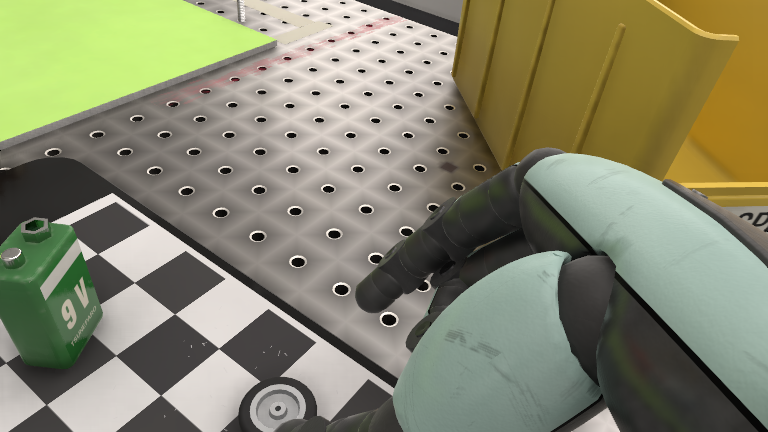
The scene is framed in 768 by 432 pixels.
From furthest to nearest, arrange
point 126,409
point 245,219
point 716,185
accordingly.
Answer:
point 245,219 > point 716,185 > point 126,409

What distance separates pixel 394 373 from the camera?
0.679 feet

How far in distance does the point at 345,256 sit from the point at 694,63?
15.6 centimetres

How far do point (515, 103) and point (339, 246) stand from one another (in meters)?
0.123

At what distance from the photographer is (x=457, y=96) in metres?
0.388

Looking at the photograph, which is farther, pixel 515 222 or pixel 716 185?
pixel 716 185

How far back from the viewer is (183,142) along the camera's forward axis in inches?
12.24

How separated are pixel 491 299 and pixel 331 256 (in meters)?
0.177

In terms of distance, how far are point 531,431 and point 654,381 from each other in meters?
0.023

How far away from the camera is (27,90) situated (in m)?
0.328

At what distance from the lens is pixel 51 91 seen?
0.330 metres

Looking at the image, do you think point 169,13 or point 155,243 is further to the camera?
point 169,13

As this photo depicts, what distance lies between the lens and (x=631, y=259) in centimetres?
7.2

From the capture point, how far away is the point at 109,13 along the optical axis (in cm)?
42.8

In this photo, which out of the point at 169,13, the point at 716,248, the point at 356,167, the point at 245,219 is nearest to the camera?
the point at 716,248

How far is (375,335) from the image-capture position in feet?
0.722

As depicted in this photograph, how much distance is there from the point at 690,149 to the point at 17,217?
381 mm

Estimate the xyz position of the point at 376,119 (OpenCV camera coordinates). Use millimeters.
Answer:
(-5, -62, 355)

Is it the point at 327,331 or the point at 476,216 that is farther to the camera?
the point at 327,331

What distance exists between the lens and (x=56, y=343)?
0.180 m

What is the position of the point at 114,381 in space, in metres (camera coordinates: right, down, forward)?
(-0.092, 0.057, 0.187)

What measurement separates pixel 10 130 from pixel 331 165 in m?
0.173

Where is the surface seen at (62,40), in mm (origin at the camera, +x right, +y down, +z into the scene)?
(-225, -123, 384)
